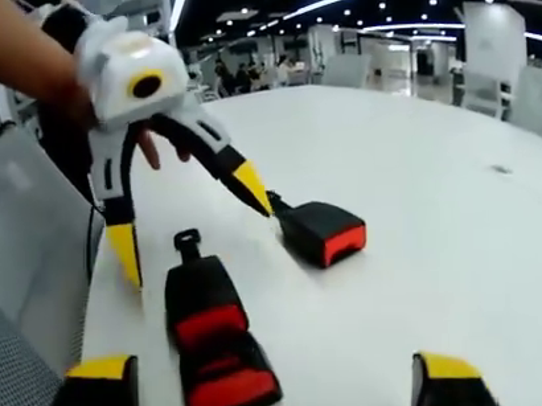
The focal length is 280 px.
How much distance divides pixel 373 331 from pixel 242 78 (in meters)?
6.279

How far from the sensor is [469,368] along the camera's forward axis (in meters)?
0.098

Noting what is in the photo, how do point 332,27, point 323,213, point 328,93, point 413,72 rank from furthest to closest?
1. point 332,27
2. point 413,72
3. point 328,93
4. point 323,213

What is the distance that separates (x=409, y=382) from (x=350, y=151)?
1.335ft

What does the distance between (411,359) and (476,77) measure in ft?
10.794

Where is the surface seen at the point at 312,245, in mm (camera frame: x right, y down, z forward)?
(33, 33, 219)

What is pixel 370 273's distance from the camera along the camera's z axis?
209 millimetres

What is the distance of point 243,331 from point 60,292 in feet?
0.682

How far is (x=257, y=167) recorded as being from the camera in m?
0.449

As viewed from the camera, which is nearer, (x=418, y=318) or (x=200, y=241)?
(x=418, y=318)

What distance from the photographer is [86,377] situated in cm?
9.5

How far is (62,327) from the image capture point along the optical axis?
0.186m

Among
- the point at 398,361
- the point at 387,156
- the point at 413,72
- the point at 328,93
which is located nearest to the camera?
the point at 398,361

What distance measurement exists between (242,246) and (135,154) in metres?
0.582

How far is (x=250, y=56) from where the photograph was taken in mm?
5972

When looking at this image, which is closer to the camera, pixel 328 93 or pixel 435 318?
pixel 435 318

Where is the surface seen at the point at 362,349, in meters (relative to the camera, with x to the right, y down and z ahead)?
(0.058, 0.090, 0.149)

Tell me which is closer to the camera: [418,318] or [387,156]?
[418,318]

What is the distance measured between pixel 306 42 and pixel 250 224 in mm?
6746

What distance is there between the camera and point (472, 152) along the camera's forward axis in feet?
1.456

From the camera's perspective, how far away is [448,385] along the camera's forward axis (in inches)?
3.56

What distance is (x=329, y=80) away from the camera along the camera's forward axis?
1715mm

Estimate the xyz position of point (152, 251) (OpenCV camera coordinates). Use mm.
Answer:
(-125, 50, 272)
